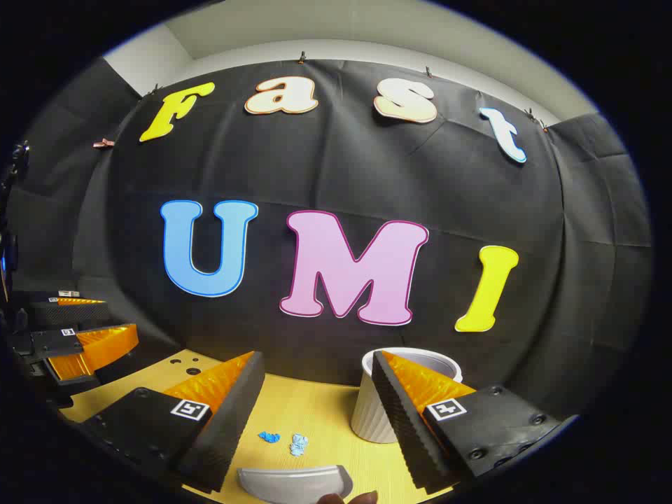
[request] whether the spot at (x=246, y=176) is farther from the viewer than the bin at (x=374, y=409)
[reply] yes
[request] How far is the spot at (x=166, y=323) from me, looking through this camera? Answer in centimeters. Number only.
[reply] 59.7
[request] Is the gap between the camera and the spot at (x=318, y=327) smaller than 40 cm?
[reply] no
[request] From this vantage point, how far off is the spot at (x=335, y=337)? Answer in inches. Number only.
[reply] 23.4
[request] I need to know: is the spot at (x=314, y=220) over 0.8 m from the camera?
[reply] no
